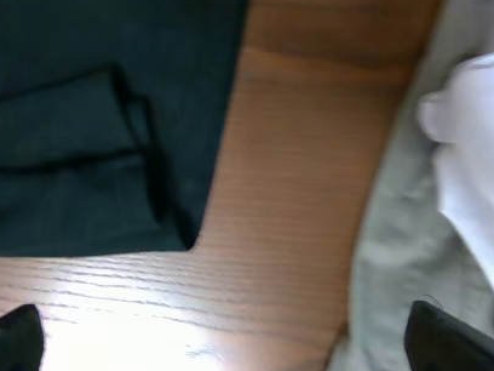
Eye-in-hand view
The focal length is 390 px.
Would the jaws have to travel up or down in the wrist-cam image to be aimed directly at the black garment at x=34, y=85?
up
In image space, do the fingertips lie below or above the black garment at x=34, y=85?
Below
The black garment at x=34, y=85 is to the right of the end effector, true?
No
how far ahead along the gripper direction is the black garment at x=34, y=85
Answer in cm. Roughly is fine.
18
